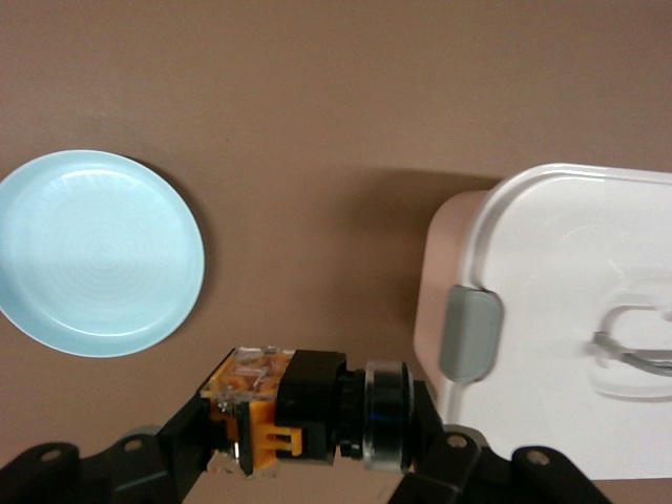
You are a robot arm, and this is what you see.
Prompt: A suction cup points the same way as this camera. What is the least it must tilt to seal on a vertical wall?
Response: 77 degrees

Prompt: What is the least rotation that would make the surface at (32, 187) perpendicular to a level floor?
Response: 67 degrees

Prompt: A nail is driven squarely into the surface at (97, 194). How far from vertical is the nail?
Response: 4 degrees

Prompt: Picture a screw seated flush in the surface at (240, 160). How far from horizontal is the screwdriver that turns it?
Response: 90 degrees

